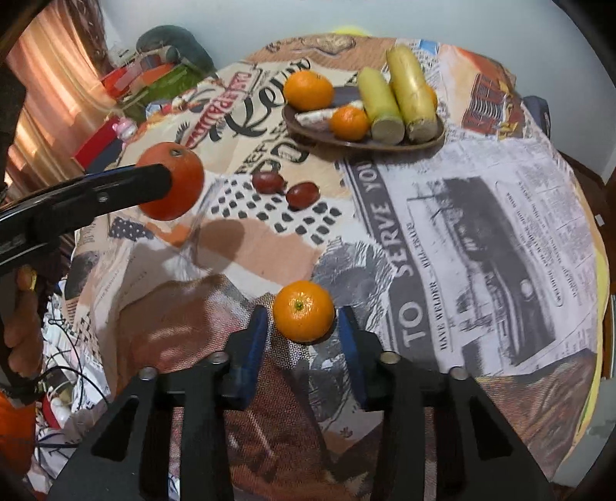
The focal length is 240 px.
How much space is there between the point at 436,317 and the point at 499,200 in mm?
137

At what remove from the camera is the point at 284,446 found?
3.59 inches

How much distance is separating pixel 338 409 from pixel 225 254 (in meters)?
0.13

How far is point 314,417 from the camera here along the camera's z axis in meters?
0.10

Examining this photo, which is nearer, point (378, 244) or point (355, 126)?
point (378, 244)

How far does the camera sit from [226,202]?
0.694ft

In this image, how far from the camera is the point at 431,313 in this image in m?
0.13

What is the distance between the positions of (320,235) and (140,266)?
0.520 ft

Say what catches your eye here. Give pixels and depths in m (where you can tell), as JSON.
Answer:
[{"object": "small orange", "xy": [304, 316], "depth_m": 0.116}, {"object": "plate", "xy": [366, 143]}]

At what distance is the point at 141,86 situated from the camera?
881mm

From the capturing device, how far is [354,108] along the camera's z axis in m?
0.19

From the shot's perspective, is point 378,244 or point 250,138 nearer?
point 378,244

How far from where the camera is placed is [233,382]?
0.07 metres

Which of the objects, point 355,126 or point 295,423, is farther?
point 355,126

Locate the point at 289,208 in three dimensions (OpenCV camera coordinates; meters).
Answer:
(-0.010, -0.039, 0.194)

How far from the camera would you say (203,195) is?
23.1cm

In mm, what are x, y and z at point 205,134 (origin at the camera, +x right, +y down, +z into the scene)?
(-133, -168, 282)
